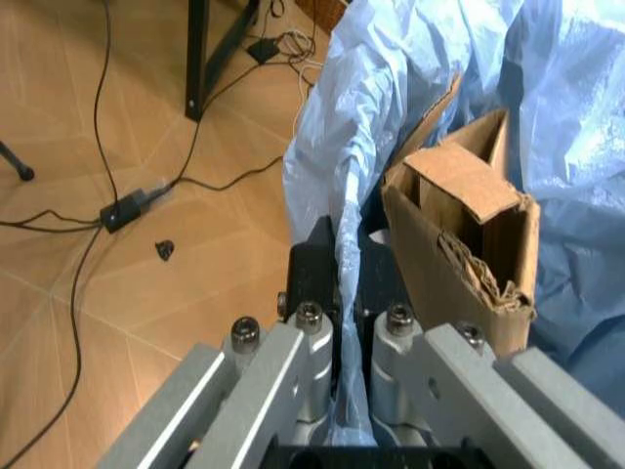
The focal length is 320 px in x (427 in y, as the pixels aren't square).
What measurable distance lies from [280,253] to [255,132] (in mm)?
449

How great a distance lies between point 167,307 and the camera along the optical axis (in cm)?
85.5

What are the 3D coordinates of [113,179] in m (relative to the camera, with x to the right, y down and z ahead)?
(-0.614, -0.134, 0.979)

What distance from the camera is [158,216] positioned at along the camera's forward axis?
972mm

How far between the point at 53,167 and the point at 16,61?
39.6cm

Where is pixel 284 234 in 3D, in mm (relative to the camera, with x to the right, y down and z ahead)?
(-89, -4, 1095)

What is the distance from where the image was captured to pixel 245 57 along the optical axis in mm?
1504

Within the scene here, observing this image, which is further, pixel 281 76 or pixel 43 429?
pixel 281 76

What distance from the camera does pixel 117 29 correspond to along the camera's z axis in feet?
4.27

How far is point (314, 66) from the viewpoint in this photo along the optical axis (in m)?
1.67

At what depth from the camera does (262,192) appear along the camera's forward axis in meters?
1.15

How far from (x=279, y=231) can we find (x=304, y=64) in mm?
858

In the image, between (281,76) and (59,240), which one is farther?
(281,76)

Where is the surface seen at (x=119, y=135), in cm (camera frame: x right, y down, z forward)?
(-64.6, -25.7, 106.1)

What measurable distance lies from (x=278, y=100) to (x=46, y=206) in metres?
0.91

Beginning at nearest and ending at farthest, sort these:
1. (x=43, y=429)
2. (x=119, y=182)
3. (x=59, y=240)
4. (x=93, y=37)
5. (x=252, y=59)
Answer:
(x=43, y=429) < (x=59, y=240) < (x=119, y=182) < (x=93, y=37) < (x=252, y=59)

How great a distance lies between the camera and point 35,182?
2.938ft

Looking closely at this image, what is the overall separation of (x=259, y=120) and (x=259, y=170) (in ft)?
0.74

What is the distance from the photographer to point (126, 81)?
1.18 meters

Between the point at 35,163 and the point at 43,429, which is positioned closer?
the point at 43,429

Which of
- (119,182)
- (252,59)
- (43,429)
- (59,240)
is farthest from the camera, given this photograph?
(252,59)

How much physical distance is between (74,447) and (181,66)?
1094 millimetres

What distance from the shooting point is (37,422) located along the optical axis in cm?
66.0
